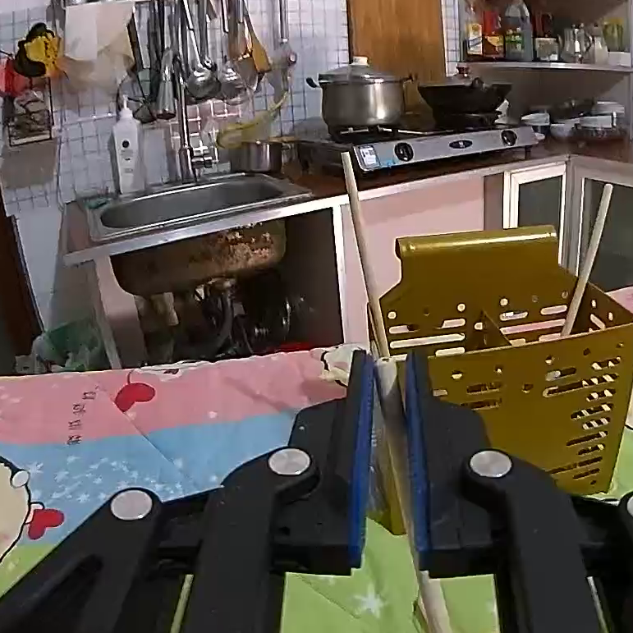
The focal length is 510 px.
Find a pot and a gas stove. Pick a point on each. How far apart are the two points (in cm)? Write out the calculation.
Pot: at (357, 94), depth: about 136.0 cm
Gas stove: at (417, 142), depth: about 136.7 cm
Gap in the image plane: about 21.2 cm
Depth gap = 136.7 - 136.0 = 0.7 cm
Straight-line distance = sqrt(gap in the image plane^2 + depth gap^2) = sqrt(21.2^2 + 0.7^2) = 21.2 cm
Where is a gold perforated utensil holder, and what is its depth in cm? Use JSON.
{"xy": [485, 298], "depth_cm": 32.2}
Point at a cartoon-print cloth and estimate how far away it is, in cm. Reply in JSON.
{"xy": [38, 454], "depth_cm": 31.6}
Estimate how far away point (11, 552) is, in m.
0.218
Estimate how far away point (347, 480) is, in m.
0.075
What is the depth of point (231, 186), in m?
1.335
